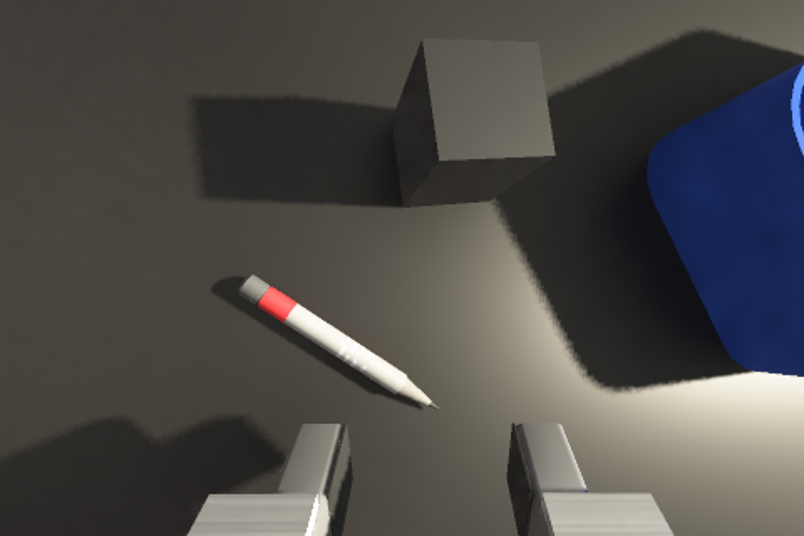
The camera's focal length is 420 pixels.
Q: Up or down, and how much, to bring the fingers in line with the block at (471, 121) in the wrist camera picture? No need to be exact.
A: Up by 3 inches
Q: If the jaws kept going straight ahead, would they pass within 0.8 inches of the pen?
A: No
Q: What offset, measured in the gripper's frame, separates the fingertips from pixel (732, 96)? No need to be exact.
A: Right by 6 inches, up by 3 inches, forward by 6 inches
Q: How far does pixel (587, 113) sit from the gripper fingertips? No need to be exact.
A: ~7 inches
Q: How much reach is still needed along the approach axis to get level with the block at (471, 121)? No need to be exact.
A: ~2 inches
